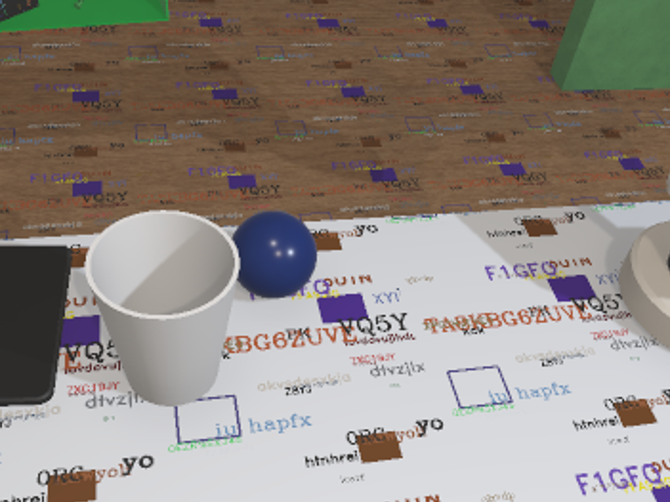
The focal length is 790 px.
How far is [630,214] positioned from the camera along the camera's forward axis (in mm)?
735

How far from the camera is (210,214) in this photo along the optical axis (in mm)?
1621

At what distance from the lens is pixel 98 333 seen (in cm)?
57.4

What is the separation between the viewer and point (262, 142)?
5.917 feet
